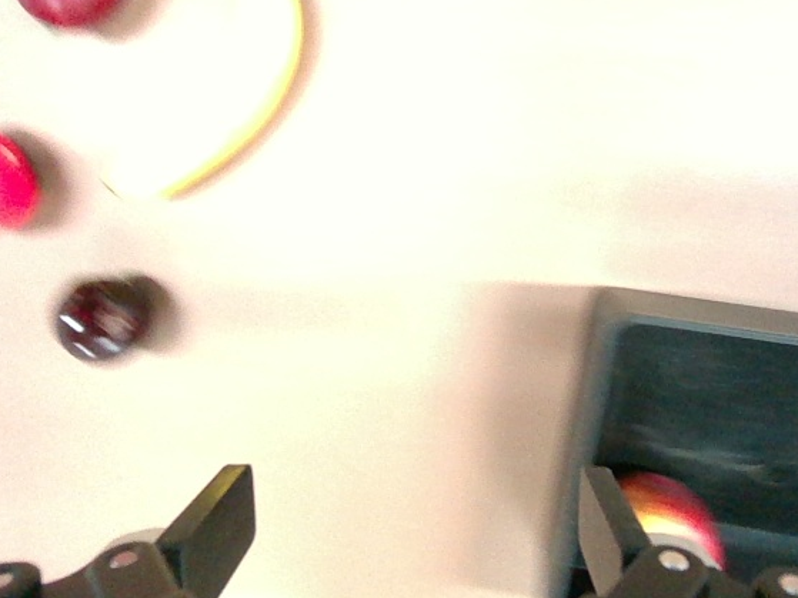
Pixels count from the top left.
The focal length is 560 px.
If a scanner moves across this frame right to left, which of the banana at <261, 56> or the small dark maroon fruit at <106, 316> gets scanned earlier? the banana
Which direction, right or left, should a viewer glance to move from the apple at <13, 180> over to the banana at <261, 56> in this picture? right
